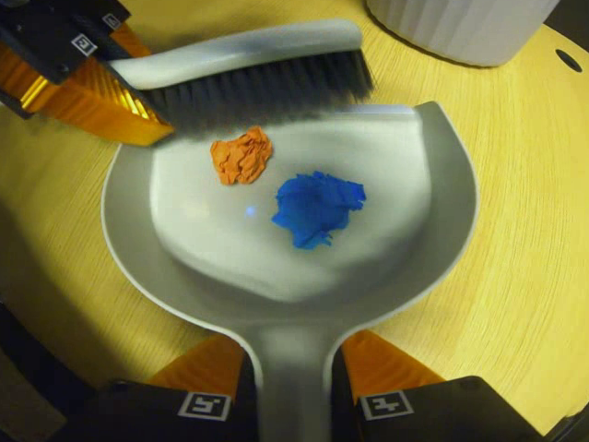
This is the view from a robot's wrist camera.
[request] how far apart the crumpled blue scrap at pixel (314, 208) and the grey dustpan at pixel (428, 222)
Measure in cm. Just the number.
[reply] 6.6
[request] The broom — depth? Measure in cm. Just the number.
[reply] 15.5
[request] Before I pick it up, is the crumpled orange scrap at pixel (241, 155) wider than 2 cm?
[reply] Yes
[request] What depth would a depth sensor at the camera report for the crumpled blue scrap at pixel (314, 208)? Measure in cm. Just the number.
[reply] 16.5
[request] How far is the broom at pixel (262, 95) from the crumpled orange scrap at pixel (241, 155)? Measure in cm. Just the number.
[reply] 4.4
[request] Could you estimate how far the grey dustpan is from the camera? Measure in cm. Just the number.
[reply] 15.5
[request] depth from camera for the crumpled orange scrap at pixel (241, 155)
Measure in cm. Just the number.
[reply] 17.7
